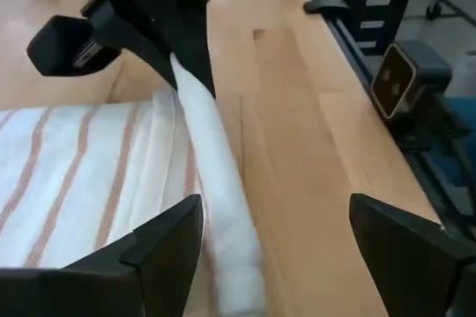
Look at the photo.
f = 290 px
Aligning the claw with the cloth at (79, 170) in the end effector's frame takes 5.4 in to the left and 0.9 in down.
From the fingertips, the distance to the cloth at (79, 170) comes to 6.7 in.
